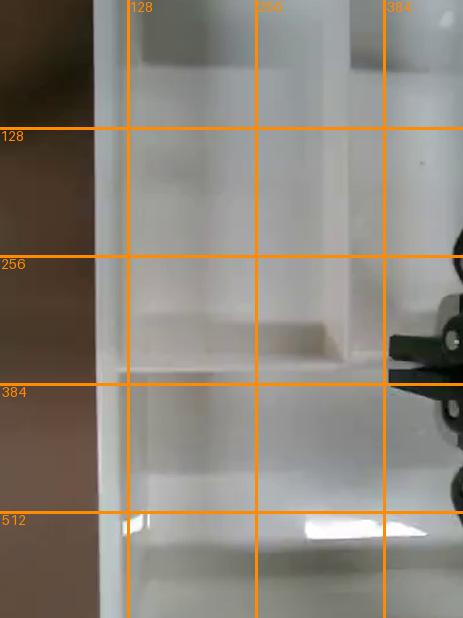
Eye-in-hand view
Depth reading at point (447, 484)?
around 157 mm
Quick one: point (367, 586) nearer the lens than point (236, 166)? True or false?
true
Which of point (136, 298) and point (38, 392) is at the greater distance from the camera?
point (38, 392)
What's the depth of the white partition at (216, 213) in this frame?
around 168 mm
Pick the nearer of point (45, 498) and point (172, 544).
point (172, 544)
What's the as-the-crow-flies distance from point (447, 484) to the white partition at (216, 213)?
around 123 mm
